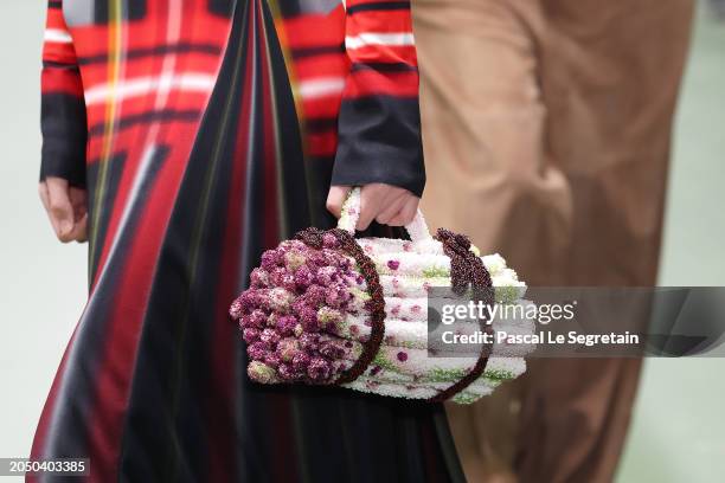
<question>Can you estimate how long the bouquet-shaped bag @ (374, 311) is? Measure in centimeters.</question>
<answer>About 28.0 centimeters</answer>
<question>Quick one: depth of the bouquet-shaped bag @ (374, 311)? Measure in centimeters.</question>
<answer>About 166.6 centimeters</answer>
